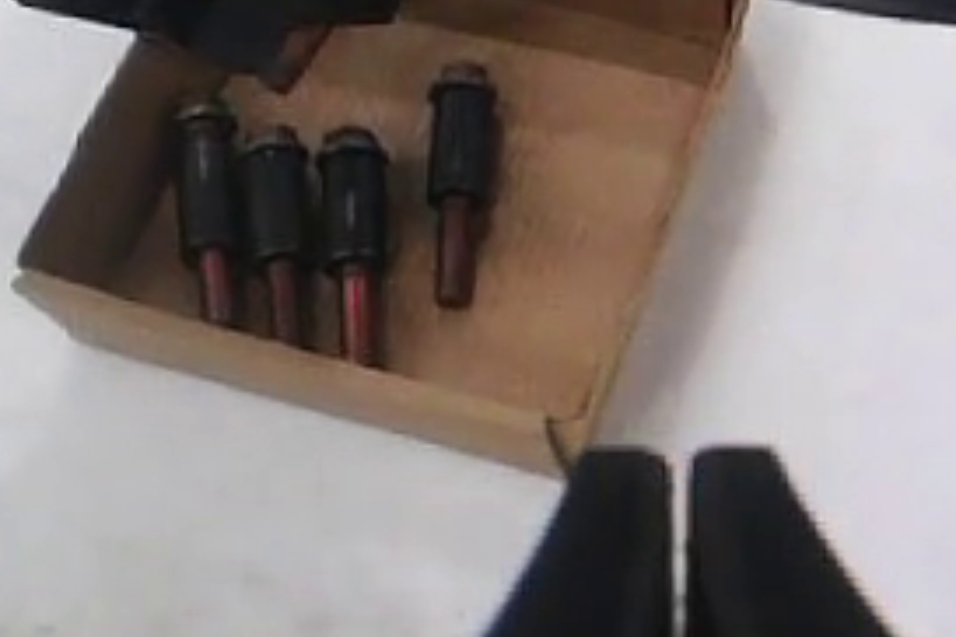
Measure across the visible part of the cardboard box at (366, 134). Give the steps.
True span: about 16.3 cm
Endpoints: (121, 65), (671, 220)
Span in the image = sqrt((671 - 121)^2 + (220 - 65)^2) = 571 px
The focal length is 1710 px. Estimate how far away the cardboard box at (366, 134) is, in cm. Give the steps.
Depth = focal length * true span / span in the image = 1710 * 16.3 / 571 = 48.8 cm
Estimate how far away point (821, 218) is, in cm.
48.7
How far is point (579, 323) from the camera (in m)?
0.474
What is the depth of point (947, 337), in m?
0.464
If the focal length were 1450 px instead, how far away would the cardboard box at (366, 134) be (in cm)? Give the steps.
Depth = focal length * true span / span in the image = 1450 * 16.3 / 571 = 41.4 cm
